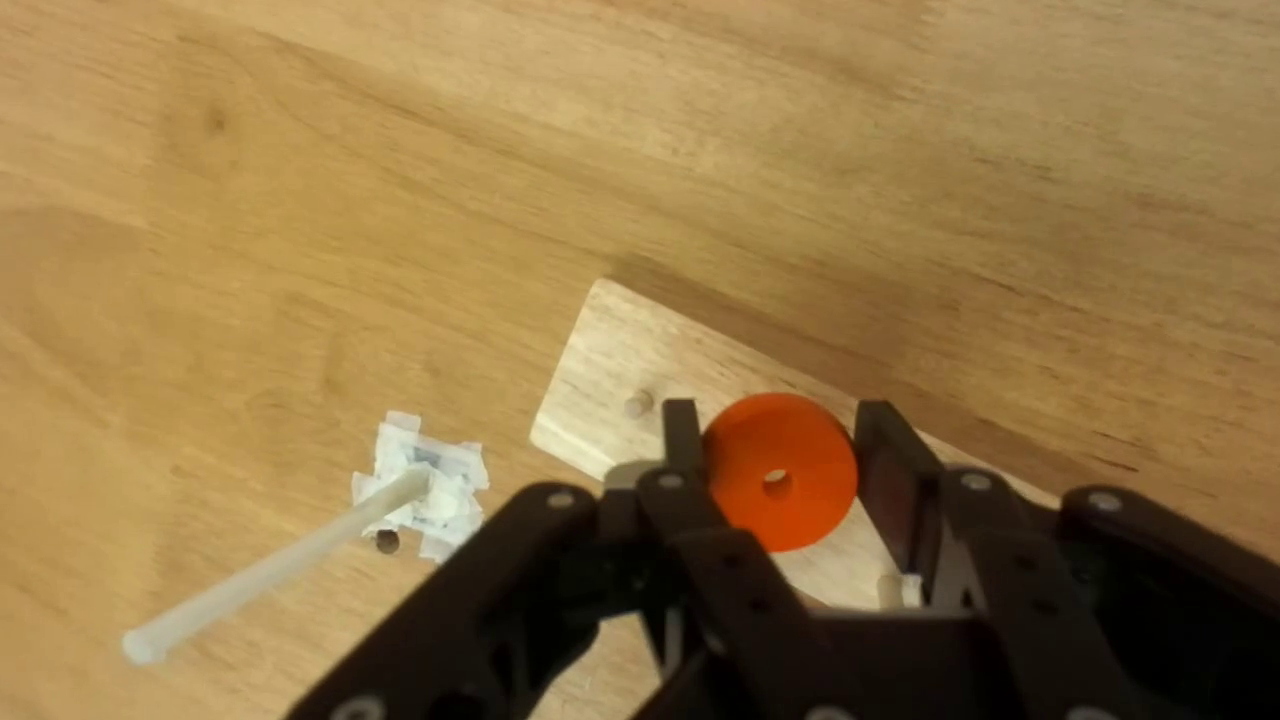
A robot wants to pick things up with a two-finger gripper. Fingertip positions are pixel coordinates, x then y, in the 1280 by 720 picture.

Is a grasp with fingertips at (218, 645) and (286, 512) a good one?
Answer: Yes

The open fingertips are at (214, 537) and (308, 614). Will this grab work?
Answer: Yes

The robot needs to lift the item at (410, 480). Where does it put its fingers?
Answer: [[210, 540], [310, 610]]

